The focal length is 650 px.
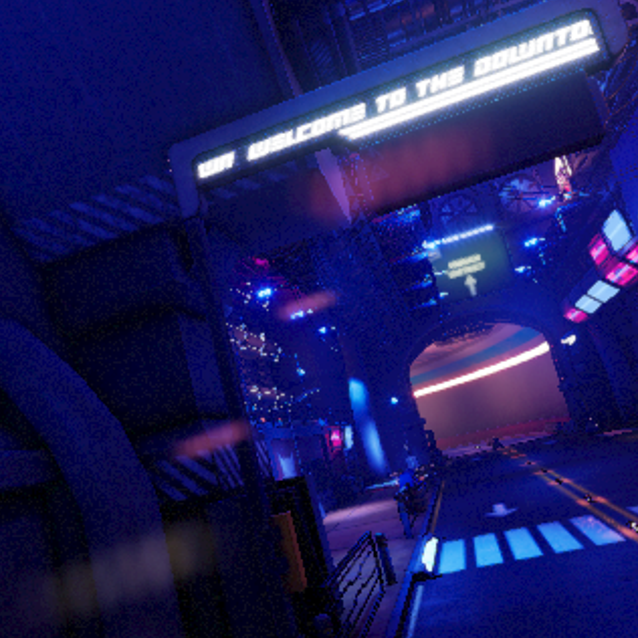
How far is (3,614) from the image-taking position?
705 cm

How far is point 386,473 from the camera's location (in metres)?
50.0

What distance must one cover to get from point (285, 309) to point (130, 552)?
51106 millimetres

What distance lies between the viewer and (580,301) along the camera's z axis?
160 feet

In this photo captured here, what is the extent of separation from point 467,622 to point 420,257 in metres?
28.5

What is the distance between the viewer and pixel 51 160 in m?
9.70

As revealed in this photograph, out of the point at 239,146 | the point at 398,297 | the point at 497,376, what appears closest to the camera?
the point at 239,146

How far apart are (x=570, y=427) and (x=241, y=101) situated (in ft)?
168

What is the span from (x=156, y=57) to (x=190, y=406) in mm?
5195

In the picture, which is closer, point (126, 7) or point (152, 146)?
point (126, 7)

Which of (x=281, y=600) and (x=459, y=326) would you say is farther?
(x=459, y=326)

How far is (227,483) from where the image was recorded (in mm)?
9950

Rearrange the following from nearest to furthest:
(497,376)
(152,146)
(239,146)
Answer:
(239,146) < (152,146) < (497,376)

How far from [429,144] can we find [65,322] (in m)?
6.68

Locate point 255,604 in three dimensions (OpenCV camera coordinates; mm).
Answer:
(-910, 4013, 8710)

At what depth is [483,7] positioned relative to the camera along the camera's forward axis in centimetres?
2352

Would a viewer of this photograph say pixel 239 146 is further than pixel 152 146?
No

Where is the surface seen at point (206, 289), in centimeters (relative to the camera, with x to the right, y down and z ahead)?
(-141, -33, 794)

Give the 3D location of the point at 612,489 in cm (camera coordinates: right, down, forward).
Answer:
(923, 551, 2103)

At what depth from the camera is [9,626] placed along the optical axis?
7.08 meters

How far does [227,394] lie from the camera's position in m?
7.68

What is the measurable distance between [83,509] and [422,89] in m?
6.64

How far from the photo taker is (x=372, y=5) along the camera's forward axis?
23.7m
